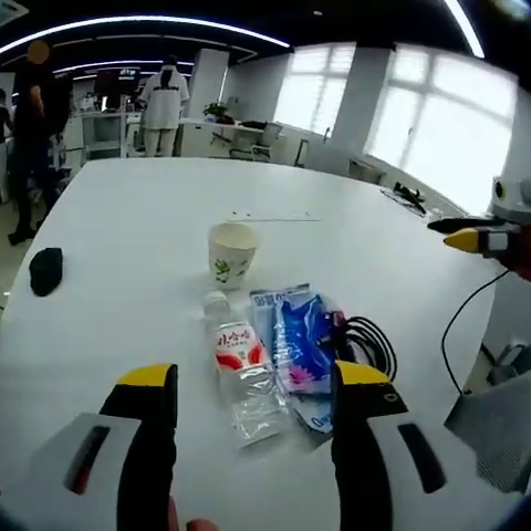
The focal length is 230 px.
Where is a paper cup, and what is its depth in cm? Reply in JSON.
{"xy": [231, 254], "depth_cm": 30.4}
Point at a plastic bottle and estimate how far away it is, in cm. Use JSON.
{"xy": [238, 360], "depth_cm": 20.2}
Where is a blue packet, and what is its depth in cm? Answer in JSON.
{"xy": [297, 339], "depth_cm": 27.4}
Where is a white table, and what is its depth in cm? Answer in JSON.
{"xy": [124, 231], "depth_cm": 40.6}
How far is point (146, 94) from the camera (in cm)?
185.0
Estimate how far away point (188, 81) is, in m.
4.10
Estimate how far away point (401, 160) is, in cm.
212.8
